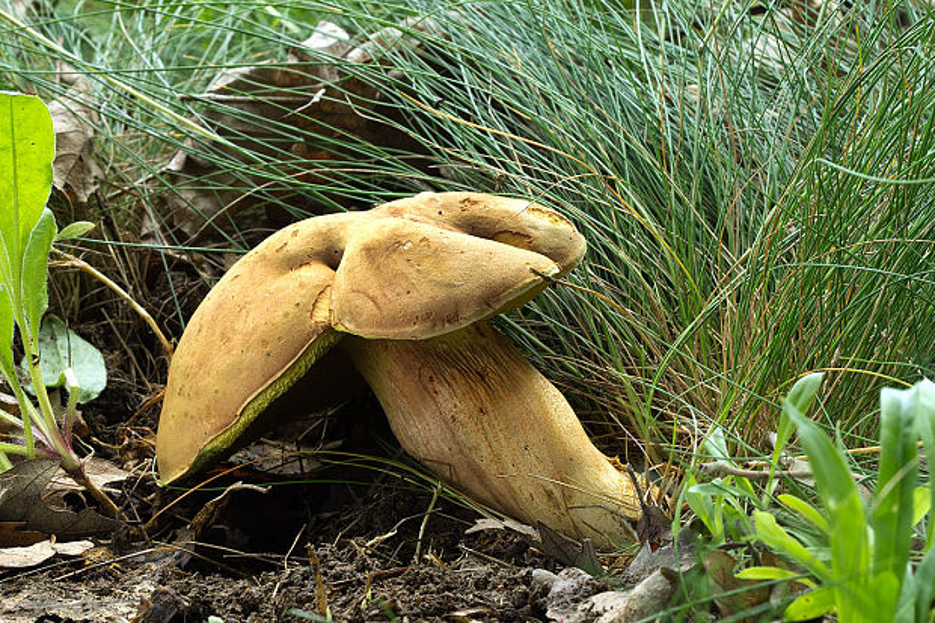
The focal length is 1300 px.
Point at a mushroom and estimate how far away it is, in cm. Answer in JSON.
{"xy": [401, 352], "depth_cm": 40.4}
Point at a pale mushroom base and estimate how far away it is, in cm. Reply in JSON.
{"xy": [498, 432], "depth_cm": 39.5}
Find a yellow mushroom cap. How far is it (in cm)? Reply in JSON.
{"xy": [350, 296], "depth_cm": 37.3}
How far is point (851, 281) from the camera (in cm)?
38.9
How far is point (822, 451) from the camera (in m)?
0.273
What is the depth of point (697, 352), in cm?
42.7
